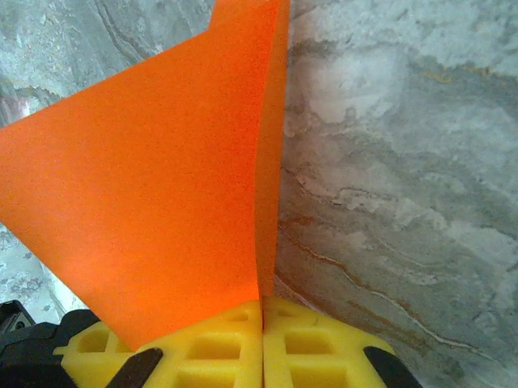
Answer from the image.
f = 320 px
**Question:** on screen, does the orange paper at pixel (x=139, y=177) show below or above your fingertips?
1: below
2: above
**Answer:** 2

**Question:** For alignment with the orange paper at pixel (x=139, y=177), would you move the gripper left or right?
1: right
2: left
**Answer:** 2

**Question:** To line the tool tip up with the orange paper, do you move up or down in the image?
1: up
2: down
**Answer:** 1

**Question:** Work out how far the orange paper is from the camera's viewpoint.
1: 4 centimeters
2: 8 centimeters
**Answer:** 2

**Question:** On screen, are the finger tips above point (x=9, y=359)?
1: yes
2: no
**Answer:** 1

